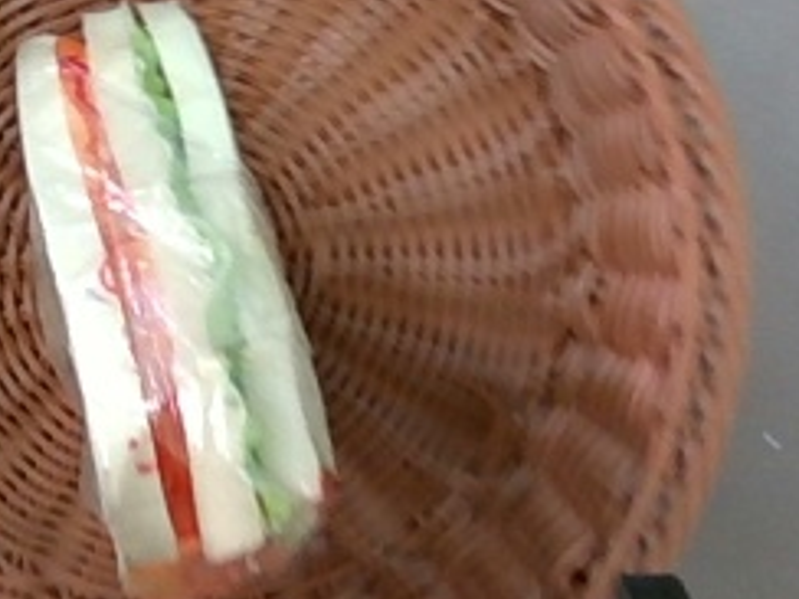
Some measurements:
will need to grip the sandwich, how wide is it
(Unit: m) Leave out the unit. 0.051
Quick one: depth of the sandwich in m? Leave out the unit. 0.270
